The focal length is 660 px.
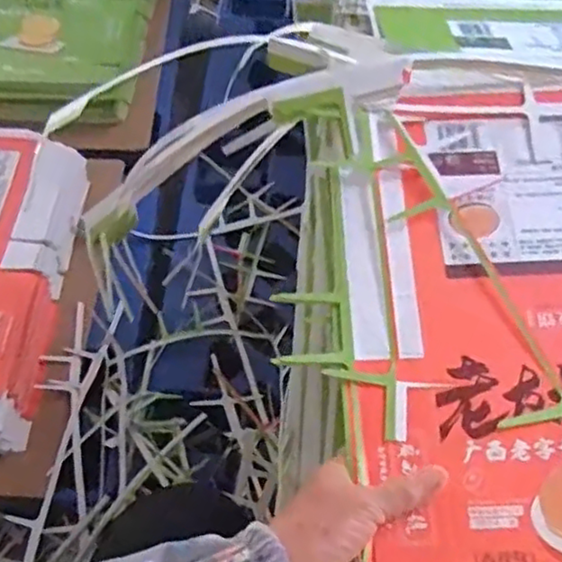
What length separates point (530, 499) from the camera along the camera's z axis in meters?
0.398

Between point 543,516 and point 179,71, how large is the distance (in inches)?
40.02

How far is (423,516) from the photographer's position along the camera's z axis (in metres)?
0.400

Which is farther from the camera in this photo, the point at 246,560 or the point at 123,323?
the point at 123,323

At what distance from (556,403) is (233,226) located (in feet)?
2.165

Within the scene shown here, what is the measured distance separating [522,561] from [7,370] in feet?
1.997

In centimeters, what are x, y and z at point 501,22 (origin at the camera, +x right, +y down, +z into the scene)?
(22.2, -25.9, 71.5)

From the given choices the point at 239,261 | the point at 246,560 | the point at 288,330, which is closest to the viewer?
the point at 246,560

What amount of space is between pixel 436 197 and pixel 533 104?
12.4cm

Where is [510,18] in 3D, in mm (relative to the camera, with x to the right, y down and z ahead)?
(234, -266, 724)

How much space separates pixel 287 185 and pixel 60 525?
61.7cm

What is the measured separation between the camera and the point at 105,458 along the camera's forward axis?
78.1 cm

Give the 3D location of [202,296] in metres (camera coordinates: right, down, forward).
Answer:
(-0.111, 0.024, 0.923)

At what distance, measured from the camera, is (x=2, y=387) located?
75.4 centimetres

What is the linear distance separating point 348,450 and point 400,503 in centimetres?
5.0

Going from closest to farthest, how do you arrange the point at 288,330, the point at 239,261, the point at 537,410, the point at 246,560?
the point at 246,560, the point at 537,410, the point at 288,330, the point at 239,261

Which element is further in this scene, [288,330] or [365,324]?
[288,330]

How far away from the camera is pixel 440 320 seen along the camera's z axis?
1.530 feet

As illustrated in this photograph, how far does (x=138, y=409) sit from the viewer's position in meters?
0.822

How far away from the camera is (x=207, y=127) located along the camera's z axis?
600mm

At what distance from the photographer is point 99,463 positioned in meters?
0.779

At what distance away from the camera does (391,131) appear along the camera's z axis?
1.786 feet
